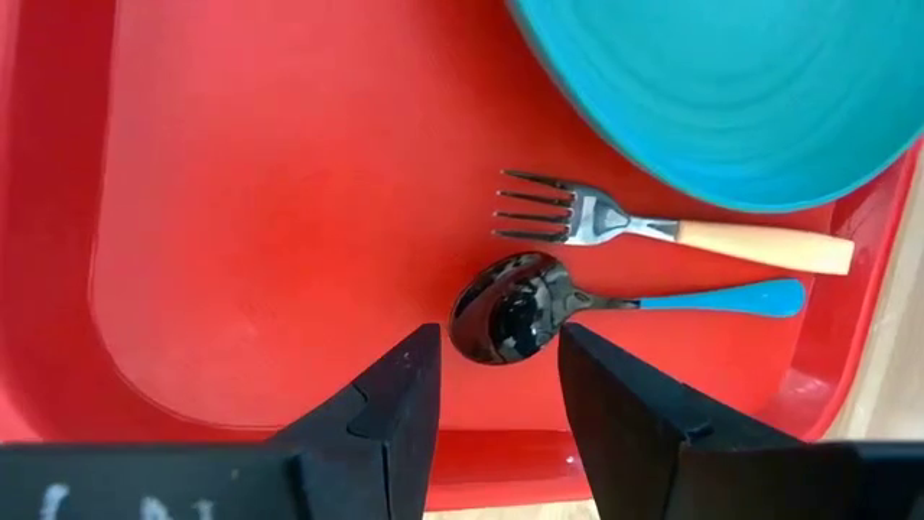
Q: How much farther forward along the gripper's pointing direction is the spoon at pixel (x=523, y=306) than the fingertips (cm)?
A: ~5.0 centimetres.
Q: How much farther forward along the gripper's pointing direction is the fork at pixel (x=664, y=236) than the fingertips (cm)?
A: ~9.1 centimetres.
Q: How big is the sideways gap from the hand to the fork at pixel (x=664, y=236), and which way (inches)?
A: Right: 2.9 inches.
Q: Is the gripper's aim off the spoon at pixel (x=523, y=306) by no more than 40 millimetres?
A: Yes.
